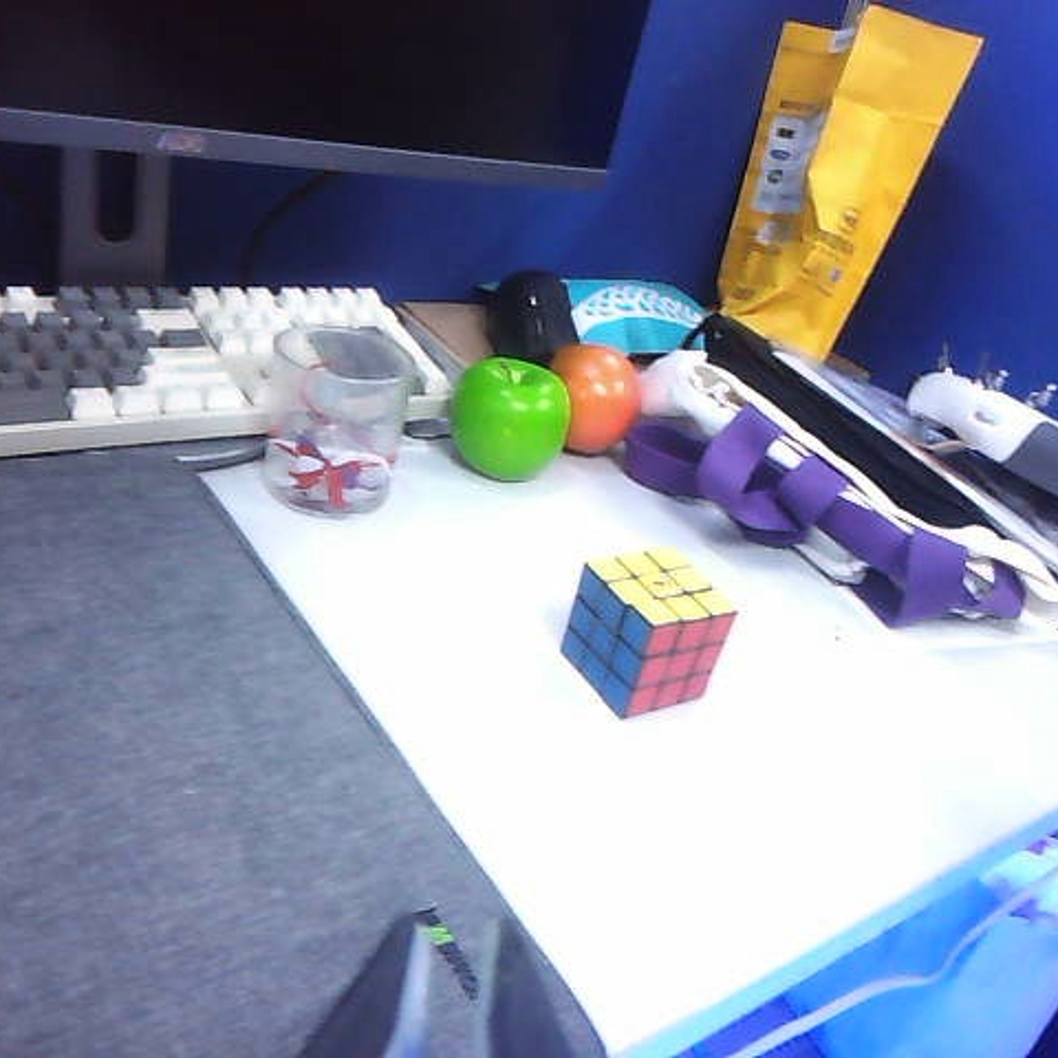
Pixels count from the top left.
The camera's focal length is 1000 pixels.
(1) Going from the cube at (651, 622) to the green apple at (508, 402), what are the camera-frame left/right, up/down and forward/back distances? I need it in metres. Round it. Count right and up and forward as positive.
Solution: (-0.07, +0.12, +0.17)
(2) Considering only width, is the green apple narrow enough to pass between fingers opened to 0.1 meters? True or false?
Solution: true
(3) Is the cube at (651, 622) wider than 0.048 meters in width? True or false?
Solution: true
